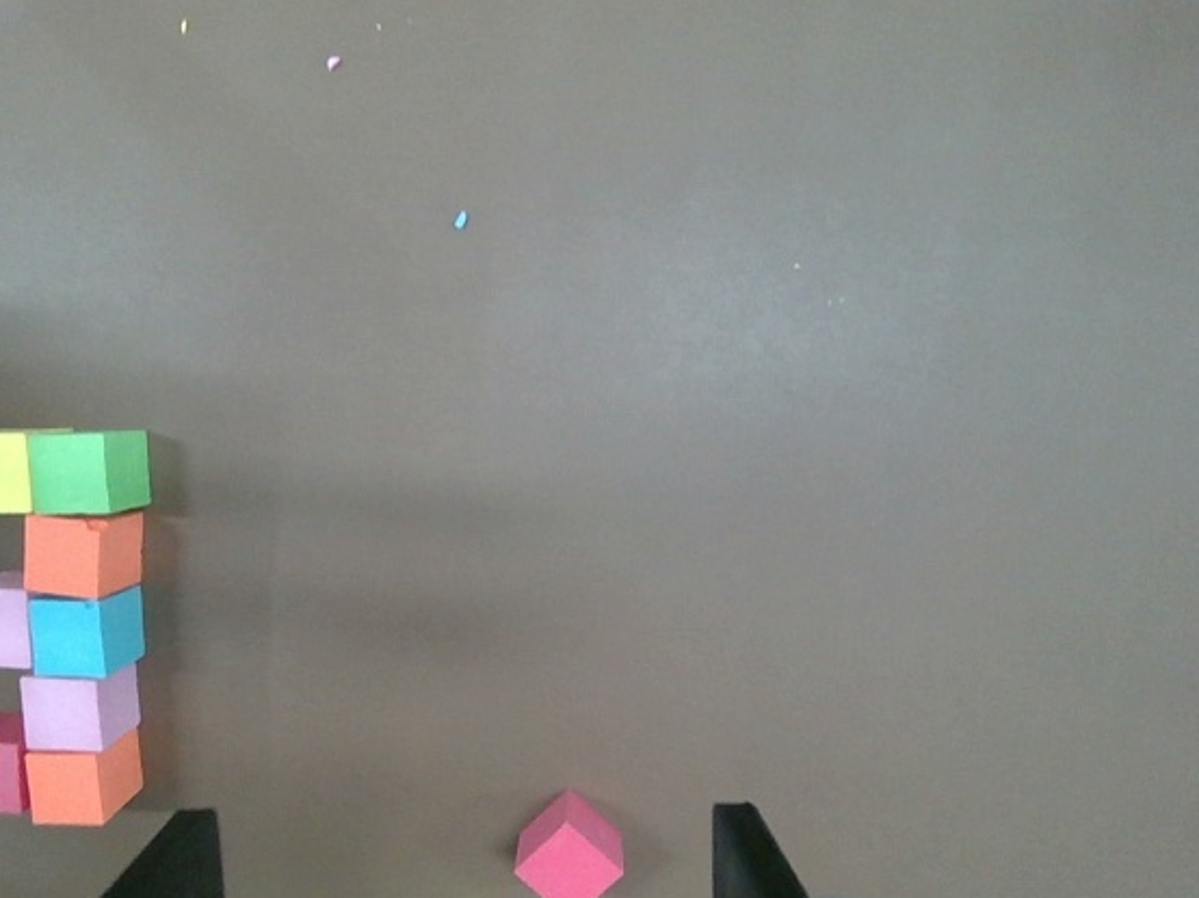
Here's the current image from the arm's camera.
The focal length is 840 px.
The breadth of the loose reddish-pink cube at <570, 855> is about 8 cm.
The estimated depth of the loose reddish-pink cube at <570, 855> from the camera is 63 cm.
